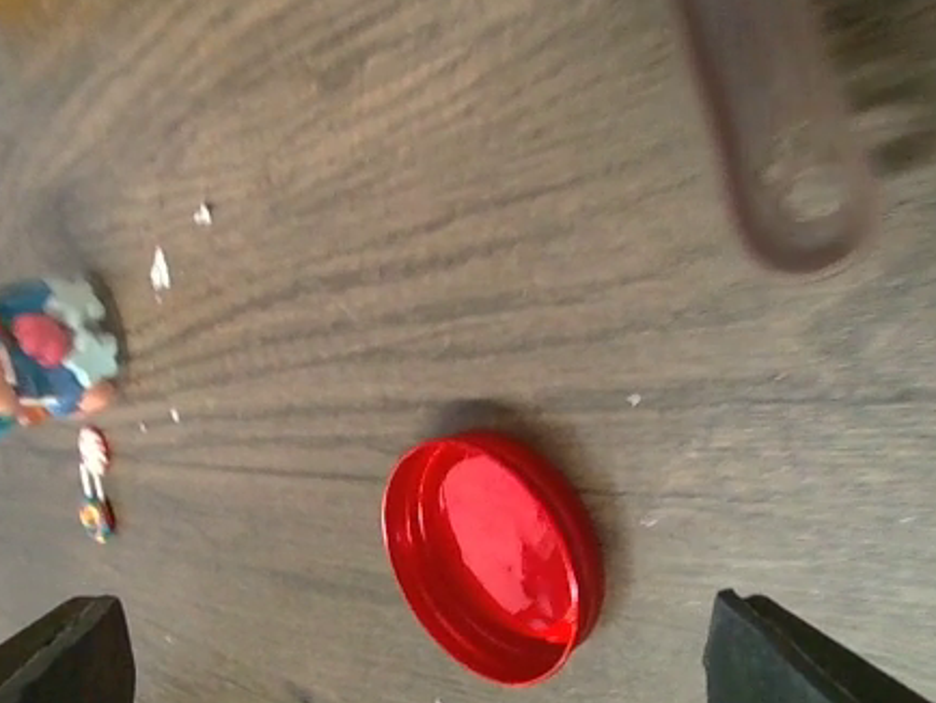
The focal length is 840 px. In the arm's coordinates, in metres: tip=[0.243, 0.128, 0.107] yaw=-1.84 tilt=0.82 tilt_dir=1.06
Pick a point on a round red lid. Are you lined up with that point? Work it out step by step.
Round red lid: pixel (490, 546)
Going straight down, the gripper lands at: (782, 433)
Error right in the image ~ -0.071 m
Error up in the image ~ -0.051 m
Image right, in the arm's axes = (cos(yaw), sin(yaw)) = (cos(-1.84), sin(-1.84)) = (-0.266, -0.964)
Image up, in the arm's axes = (-sin(yaw), cos(yaw)) = (0.964, -0.266)
Move = error right * image right + error up * image up = -0.071 * (-0.266, -0.964) + (-0.051) * (0.964, -0.266) = (-0.030, 0.082) m
New position = tip + move = (0.243, 0.128) + (-0.030, 0.082) = (0.213, 0.210) m
Distance to move = sqrt((-0.030)**2 + 0.082**2) = 0.087 m
Lined up (within 0.02 m)? 0.087 >= 0.02, so no
